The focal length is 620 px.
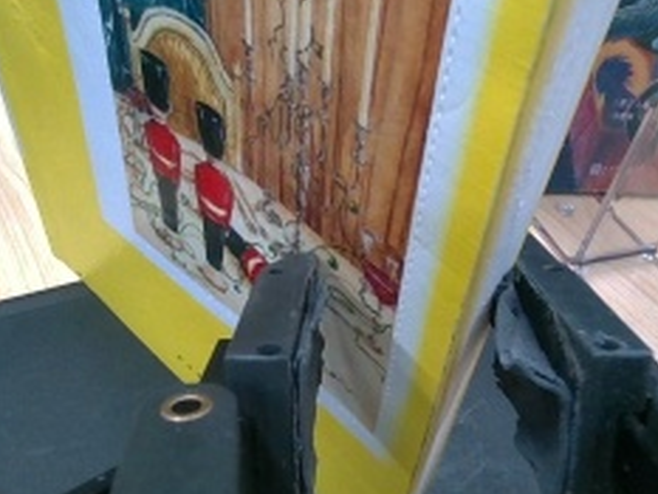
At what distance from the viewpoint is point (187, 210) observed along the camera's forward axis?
5.10 inches

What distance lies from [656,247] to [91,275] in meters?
0.245

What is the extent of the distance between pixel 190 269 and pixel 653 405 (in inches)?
4.15

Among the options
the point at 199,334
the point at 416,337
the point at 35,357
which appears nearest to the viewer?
the point at 416,337

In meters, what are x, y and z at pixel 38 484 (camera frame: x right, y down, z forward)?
(-0.071, 0.058, 0.153)

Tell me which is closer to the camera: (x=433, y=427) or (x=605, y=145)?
(x=433, y=427)

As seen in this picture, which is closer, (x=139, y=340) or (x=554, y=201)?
(x=139, y=340)

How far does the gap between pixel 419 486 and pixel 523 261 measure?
5.3 centimetres

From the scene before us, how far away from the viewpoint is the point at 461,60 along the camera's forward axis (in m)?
0.065

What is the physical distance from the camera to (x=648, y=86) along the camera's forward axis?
0.903 feet

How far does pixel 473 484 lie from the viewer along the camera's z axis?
0.525 ft

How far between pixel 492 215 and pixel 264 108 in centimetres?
3.9

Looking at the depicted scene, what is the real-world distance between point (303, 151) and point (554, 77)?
0.038 m

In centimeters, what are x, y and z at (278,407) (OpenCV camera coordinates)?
(-0.6, 1.8, 7.0)

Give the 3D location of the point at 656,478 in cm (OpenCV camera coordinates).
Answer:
(3.5, 2.5, 6.3)

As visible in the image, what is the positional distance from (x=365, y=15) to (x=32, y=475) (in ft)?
0.464

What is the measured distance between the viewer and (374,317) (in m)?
0.092

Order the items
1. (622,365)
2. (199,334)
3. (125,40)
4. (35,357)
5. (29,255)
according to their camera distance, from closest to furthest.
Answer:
(622,365)
(125,40)
(199,334)
(35,357)
(29,255)

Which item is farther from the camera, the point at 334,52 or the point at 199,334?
the point at 199,334

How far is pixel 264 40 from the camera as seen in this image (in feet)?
0.281

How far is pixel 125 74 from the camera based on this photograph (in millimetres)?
122

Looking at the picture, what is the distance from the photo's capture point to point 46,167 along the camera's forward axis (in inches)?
7.45

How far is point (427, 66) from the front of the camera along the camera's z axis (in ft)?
0.224
